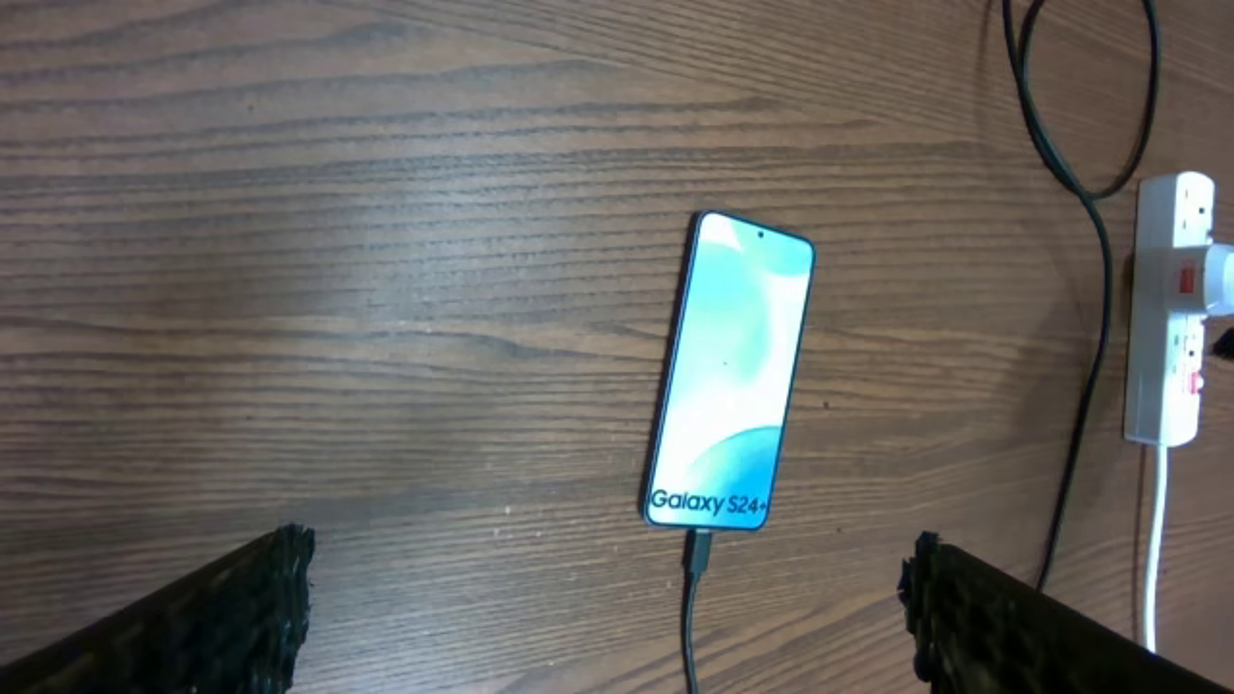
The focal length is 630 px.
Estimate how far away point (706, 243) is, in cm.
30.6
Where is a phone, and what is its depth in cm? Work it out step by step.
Location: (743, 305)
Endpoints: (702, 527), (757, 224)
Apparent span = √((757 − 702)² + (527 − 224)²) = 308 px
Actual span ≈ 15.6 cm
Depth = focal length × actual span ÷ apparent span = 630 × 15.6 ÷ 308 = 31.9 cm
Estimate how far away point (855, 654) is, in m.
0.381
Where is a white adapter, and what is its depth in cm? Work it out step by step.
Location: (1184, 266)
Endpoints: (1173, 446), (1191, 171)
Apparent span = √((1191 − 1173)² + (446 − 171)²) = 276 px
Actual span ≈ 20.7 cm
Depth = focal length × actual span ÷ apparent span = 630 × 20.7 ÷ 276 = 47.2 cm
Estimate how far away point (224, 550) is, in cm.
23.5
